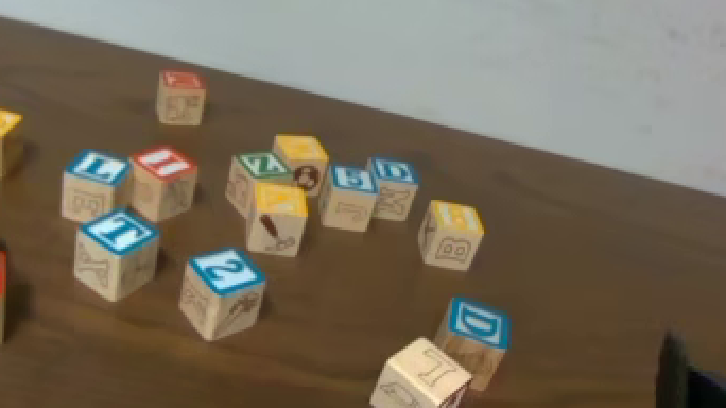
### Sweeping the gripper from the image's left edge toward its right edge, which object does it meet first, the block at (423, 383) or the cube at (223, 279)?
The cube.

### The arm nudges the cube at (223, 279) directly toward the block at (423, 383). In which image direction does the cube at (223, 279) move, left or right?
Right.

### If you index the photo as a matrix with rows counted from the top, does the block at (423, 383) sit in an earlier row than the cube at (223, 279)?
No.

